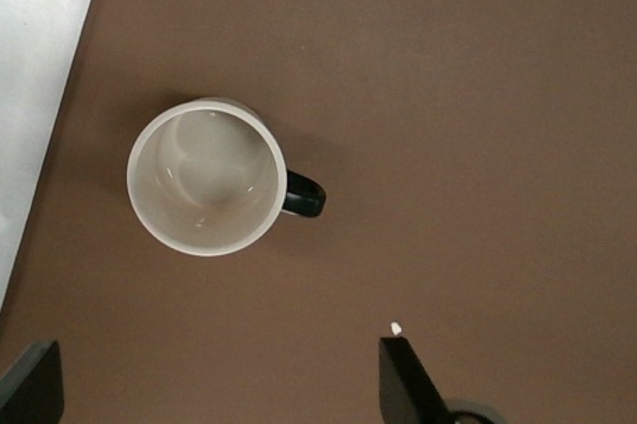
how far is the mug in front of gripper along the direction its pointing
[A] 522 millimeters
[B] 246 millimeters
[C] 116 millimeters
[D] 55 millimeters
[B] 246 millimeters

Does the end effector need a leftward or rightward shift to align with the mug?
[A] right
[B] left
[B] left

